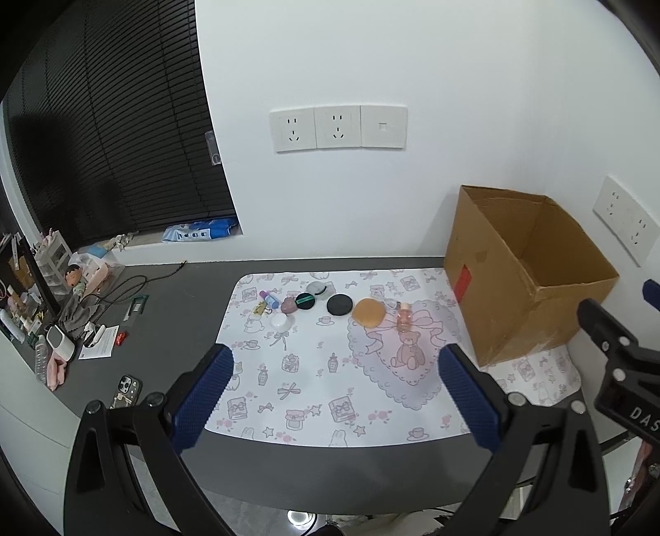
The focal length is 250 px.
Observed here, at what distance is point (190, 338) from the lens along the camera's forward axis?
1.634ft

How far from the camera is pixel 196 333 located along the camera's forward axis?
0.507 meters

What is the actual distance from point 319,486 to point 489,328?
0.387 meters

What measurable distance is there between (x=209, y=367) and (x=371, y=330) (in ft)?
1.424

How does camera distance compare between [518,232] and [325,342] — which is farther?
[518,232]

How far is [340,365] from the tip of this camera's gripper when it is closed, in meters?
0.343

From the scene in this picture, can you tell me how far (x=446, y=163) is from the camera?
461 mm

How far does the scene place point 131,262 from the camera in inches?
27.46

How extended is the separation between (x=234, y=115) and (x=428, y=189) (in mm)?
435

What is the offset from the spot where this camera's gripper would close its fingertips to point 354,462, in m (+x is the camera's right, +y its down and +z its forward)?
(0.029, 0.263, 0.185)

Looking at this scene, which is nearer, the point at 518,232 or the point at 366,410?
the point at 366,410

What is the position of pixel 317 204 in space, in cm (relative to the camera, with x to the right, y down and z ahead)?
(-4.2, -15.2, 54.9)

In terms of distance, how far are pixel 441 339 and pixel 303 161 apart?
1.495ft

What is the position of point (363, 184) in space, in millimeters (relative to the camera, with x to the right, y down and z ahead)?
(58, -187, 511)

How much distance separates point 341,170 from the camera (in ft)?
1.607

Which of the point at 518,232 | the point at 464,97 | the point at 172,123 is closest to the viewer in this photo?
the point at 464,97

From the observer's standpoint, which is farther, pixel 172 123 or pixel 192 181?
pixel 192 181

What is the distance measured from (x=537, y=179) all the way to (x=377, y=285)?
0.496 m

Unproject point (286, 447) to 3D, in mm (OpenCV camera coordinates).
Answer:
(-82, 286, 337)

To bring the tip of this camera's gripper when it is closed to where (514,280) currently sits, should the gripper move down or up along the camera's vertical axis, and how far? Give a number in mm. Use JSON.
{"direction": "up", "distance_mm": 23}

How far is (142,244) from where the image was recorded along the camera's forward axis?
649 millimetres

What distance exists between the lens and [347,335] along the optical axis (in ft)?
1.618

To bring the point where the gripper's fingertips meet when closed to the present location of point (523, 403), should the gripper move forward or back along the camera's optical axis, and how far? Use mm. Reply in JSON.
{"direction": "back", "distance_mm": 72}

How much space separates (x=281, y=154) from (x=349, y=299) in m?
0.338

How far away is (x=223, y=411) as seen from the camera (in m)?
0.381

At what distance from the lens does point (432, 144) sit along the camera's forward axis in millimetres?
434

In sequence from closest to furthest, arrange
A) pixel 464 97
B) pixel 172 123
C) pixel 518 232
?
pixel 464 97, pixel 172 123, pixel 518 232
